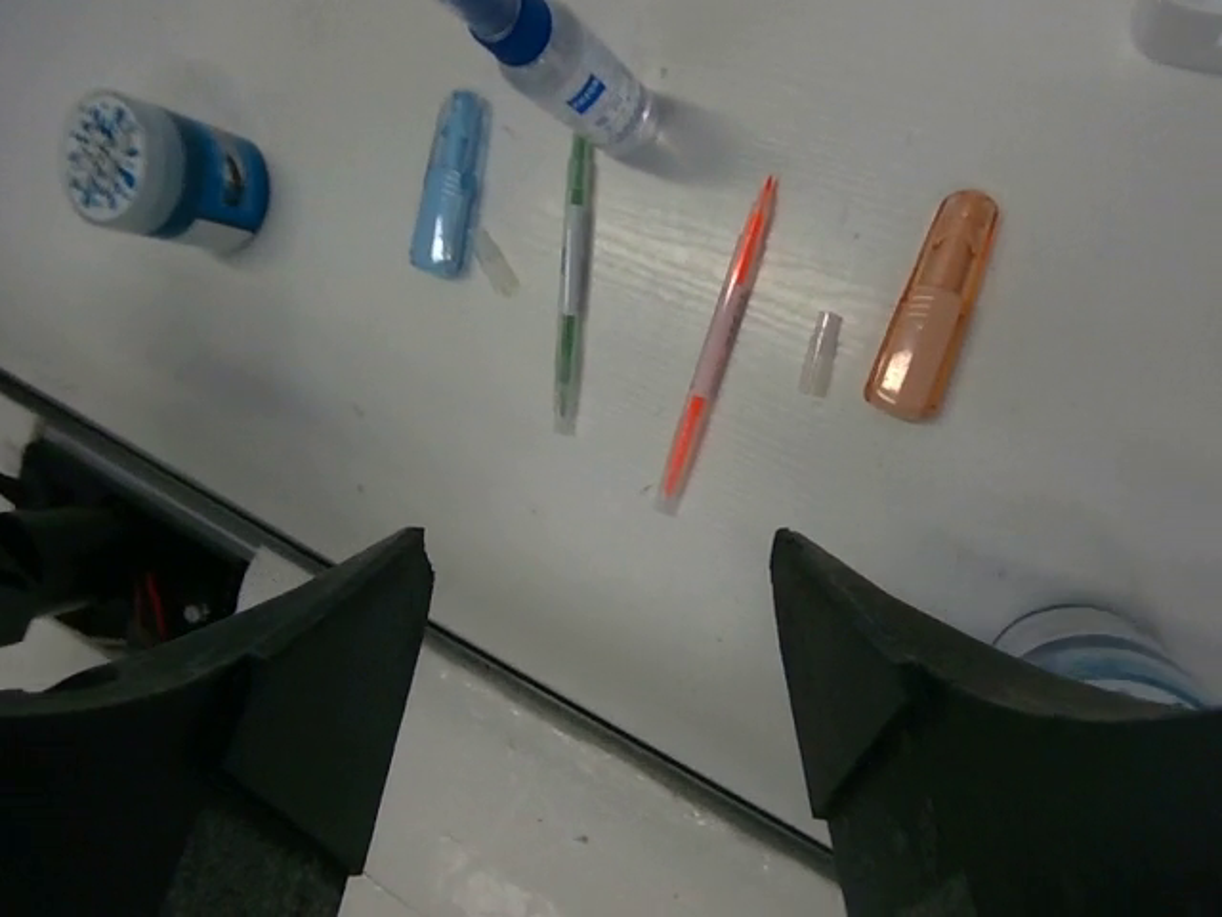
Which one is less deep in the scene, the small bottle at (155, 172) or the orange capsule?
=> The orange capsule, I think.
Determine whether the small bottle at (155, 172) is narrower than 10 centimetres. True or false?
=> True.
Report the longest visible dimension of the orange capsule. Roughly is fine.
=> Approximately 8 centimetres.
How far back from the lens is the orange pen at (749, 253)? Roughly is fine.
=> The camera is 31 centimetres from the orange pen at (749, 253).
Does the orange capsule surpass 4 centimetres in width? True or false?
=> False.
